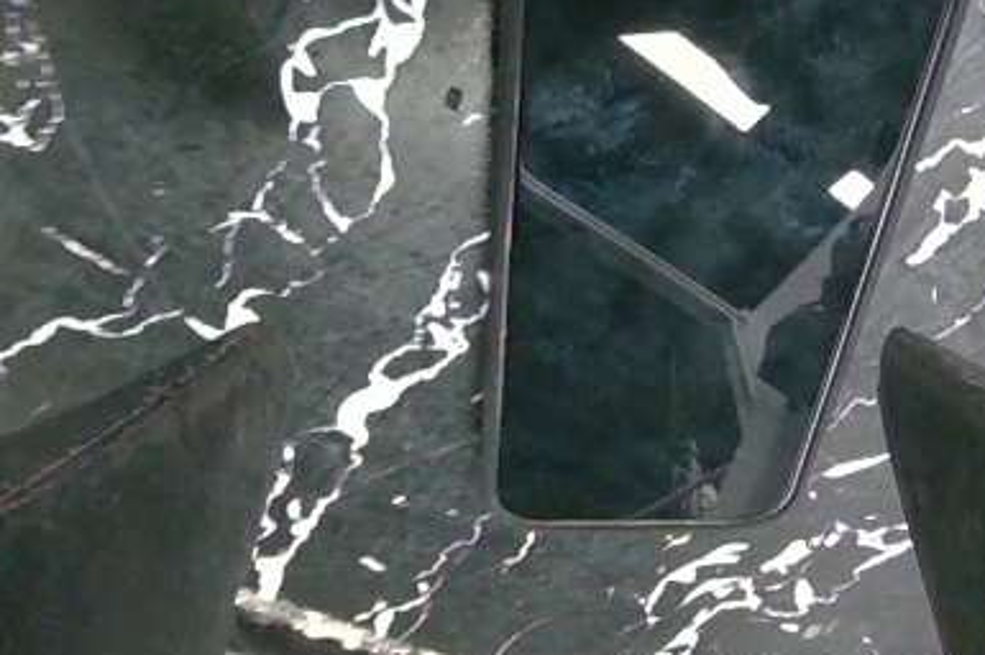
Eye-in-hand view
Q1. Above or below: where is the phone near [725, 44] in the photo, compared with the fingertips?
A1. above

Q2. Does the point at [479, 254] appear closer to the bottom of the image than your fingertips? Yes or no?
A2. no

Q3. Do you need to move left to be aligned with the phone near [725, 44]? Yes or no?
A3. no

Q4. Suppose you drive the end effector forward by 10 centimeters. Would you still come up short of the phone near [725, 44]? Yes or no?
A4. no

